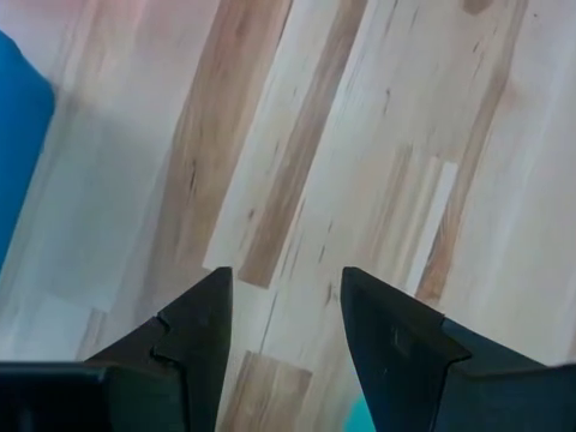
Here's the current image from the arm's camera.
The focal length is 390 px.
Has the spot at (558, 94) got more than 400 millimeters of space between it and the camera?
no
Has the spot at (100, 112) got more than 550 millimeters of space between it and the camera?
no
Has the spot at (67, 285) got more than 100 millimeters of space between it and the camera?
yes
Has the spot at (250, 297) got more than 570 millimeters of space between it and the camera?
no
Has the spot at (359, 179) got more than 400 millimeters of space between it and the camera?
no
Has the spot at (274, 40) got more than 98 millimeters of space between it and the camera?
yes
